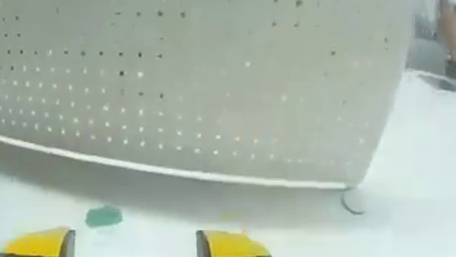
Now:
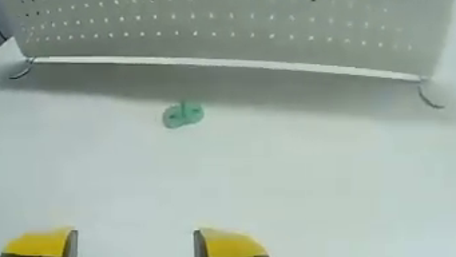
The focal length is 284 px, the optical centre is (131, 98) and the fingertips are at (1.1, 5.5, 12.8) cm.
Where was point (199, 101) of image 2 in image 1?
[120, 206]
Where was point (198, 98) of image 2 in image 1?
[121, 203]
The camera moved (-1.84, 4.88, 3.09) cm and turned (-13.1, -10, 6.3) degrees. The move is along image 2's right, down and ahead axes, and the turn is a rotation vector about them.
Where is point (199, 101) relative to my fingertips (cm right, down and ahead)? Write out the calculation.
In image 1: (120, 206)
Lens distortion: too large to triangulate
Depth by eye ≈ 33.3 cm
Right of the camera = (x − centre x) × depth ÷ focal length = (199 − 131) × 33.3 ÷ 284 = 8.0 cm
Down from the camera = (y − centre y) × depth ÷ focal length = (101 − 98) × 33.3 ÷ 284 = 0.4 cm
From the fingertips = (right, down, depth) − fingertips = (8.0, 0.4, 33.3) − (1.1, 5.5, 12.8) = (6.9, -5.1, 20.5) cm
Would the fingertips close on that exact spot? no
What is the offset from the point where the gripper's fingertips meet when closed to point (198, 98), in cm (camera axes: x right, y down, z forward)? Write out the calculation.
In image 1: (121, 203)
Lens distortion: too large to triangulate
Depth by eye ≈ 33.9 cm
Right of the camera ≈ 8.2 cm
Down from the camera ≈ -0.1 cm
From the fingertips = (right, down, depth) − fingertips = (8.2, -0.1, 33.9) − (1.1, 5.5, 12.8) = (7.1, -5.6, 21.1) cm
Would the fingertips close on that exact spot? no
